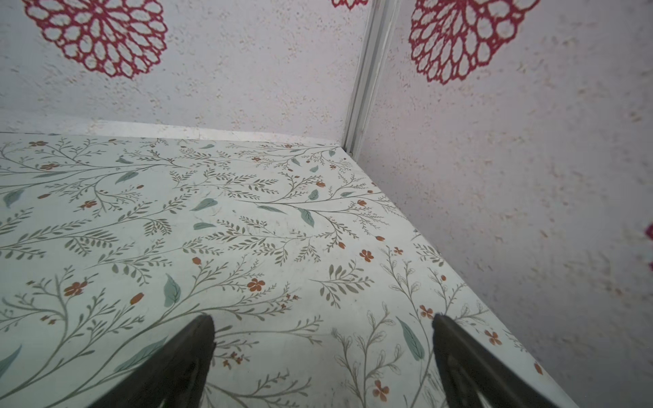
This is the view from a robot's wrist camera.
how far is it the surface at [572, 384] to the surface at [435, 332]
Round it.
0.27 m.
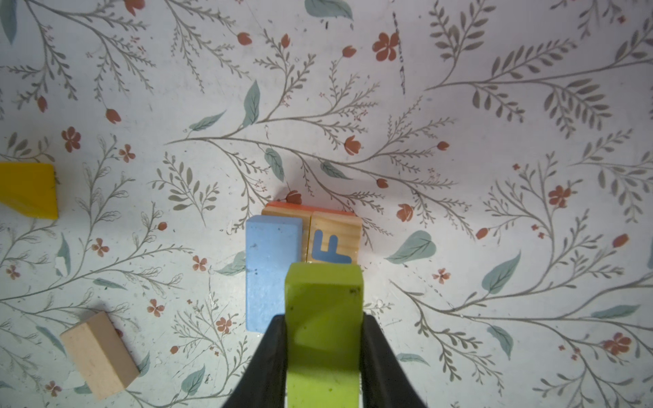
how far is it the surface at [590, 205] to the surface at [302, 339]
Round it.
0.19 m.
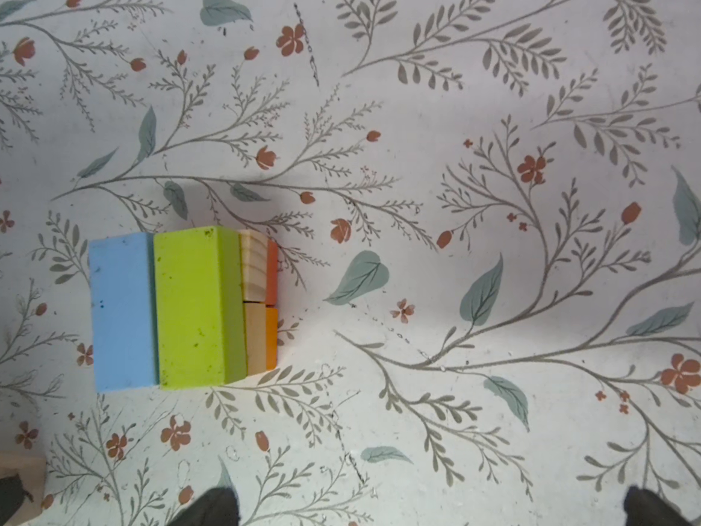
how far is it the surface at [398, 414] to the surface at [174, 430]
Round it.
0.12 m.
